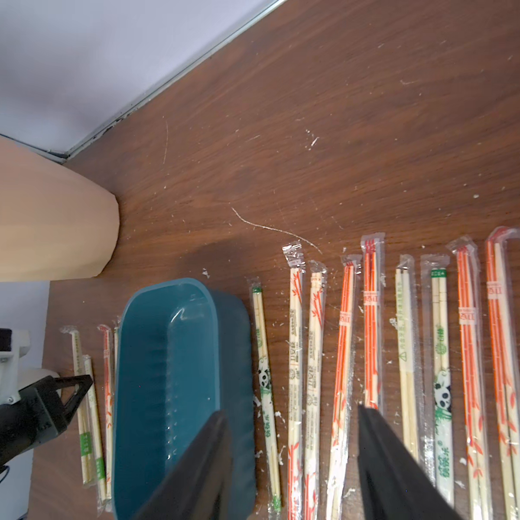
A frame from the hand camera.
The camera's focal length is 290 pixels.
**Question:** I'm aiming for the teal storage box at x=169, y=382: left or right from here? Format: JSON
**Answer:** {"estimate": "left"}

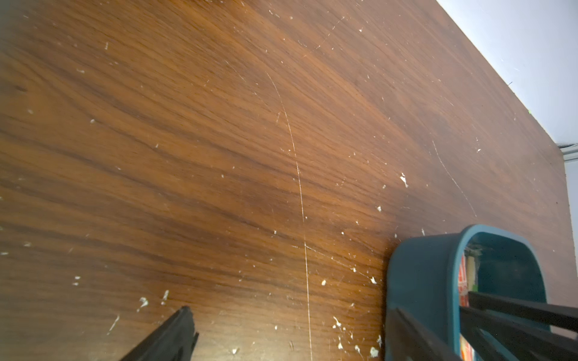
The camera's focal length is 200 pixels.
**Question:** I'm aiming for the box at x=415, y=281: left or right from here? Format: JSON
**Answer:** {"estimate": "right"}

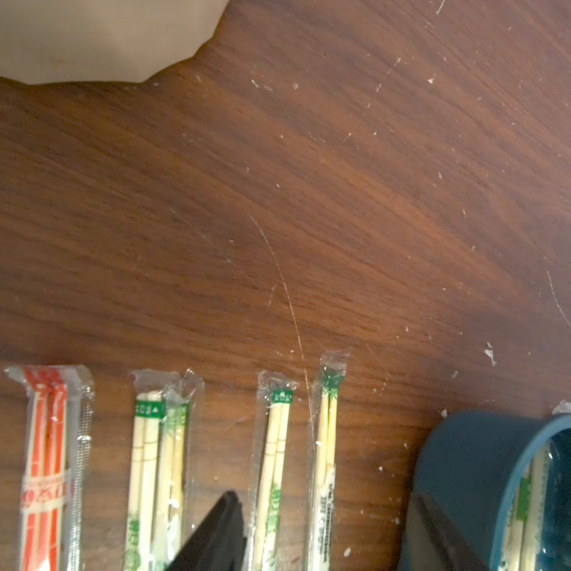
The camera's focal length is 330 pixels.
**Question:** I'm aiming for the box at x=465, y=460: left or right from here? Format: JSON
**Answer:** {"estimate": "right"}

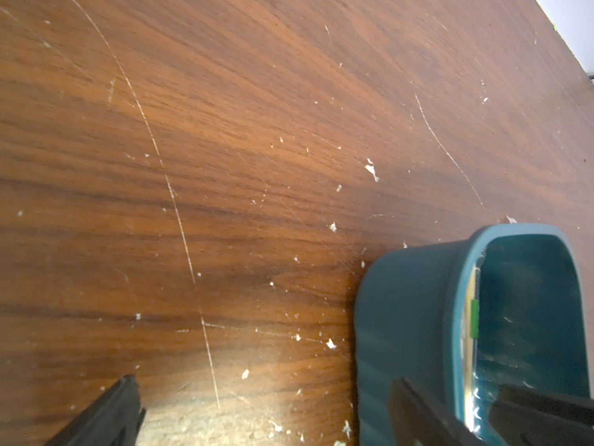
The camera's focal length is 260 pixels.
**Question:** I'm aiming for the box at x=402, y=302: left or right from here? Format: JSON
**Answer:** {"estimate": "right"}

